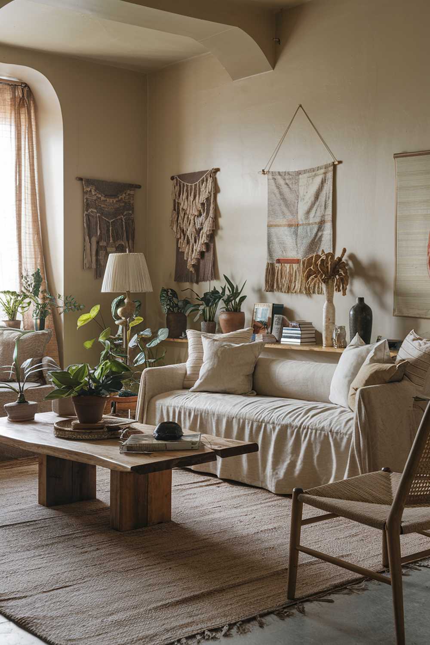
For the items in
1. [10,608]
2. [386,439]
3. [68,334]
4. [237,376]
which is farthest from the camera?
[68,334]

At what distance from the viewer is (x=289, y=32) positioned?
5.24m

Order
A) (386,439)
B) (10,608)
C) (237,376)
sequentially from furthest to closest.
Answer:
(237,376)
(386,439)
(10,608)

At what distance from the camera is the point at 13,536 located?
10.7ft

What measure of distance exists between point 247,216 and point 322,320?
3.74 feet

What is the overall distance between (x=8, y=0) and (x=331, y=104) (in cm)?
223

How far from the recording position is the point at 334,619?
96.9 inches

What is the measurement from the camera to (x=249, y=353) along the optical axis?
4824mm

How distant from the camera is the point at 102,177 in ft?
20.9

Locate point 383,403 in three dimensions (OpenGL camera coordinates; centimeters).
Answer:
(86, -42, -365)

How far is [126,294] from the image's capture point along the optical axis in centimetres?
591

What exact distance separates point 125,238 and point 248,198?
1.42m

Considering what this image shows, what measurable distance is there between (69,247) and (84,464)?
2.81 metres

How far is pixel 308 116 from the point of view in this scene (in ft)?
16.9

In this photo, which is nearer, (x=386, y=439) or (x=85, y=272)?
(x=386, y=439)

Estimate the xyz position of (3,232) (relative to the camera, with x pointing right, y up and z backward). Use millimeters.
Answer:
(-1827, 779, -6156)

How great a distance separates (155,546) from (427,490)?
1293 millimetres

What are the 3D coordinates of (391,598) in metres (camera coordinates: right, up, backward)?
(0.65, -1.02, -2.64)

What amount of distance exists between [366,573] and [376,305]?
270cm

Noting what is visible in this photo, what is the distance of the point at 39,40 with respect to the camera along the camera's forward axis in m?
5.65

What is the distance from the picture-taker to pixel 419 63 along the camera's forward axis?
175 inches

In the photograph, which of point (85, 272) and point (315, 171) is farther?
point (85, 272)

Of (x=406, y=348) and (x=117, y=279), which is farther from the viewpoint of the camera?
(x=117, y=279)
